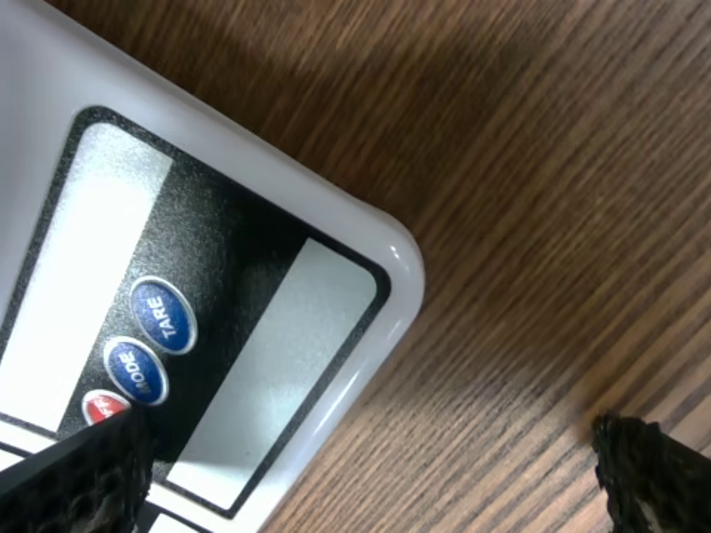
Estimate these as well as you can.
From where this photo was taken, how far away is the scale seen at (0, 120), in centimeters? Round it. 8
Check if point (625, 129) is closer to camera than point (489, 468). yes
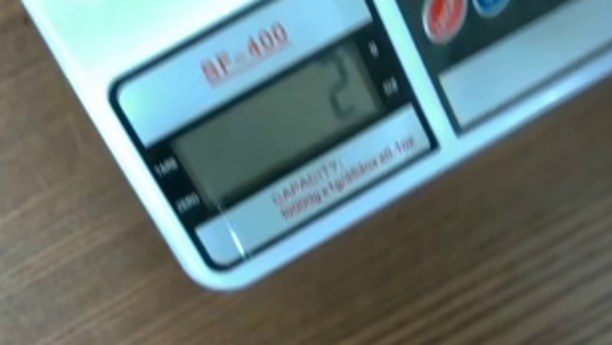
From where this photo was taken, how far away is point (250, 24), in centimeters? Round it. 15
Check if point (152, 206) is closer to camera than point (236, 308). yes
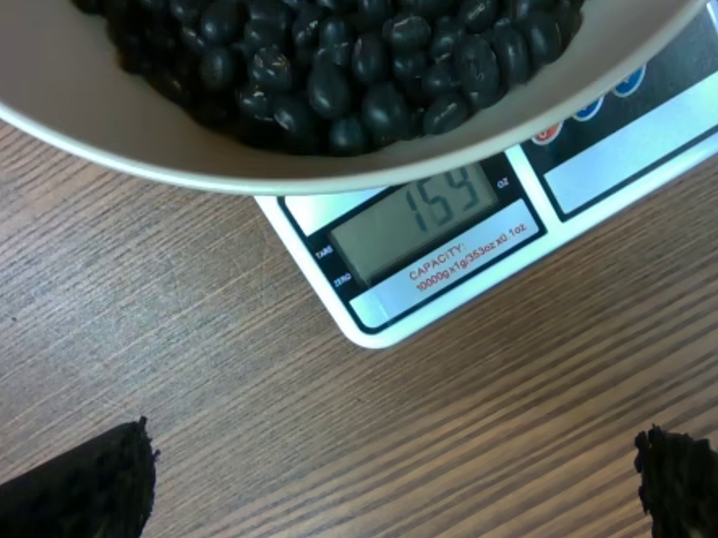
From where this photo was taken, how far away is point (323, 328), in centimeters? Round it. 19
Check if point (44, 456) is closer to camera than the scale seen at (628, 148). no
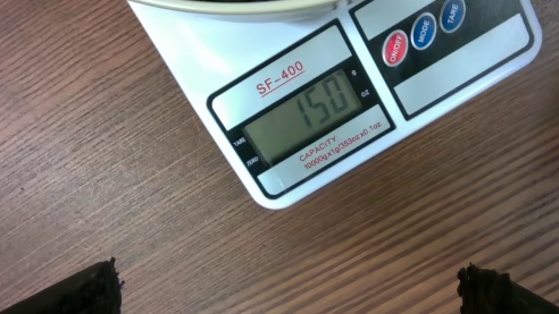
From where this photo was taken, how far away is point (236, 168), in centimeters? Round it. 17
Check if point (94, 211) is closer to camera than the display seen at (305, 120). no
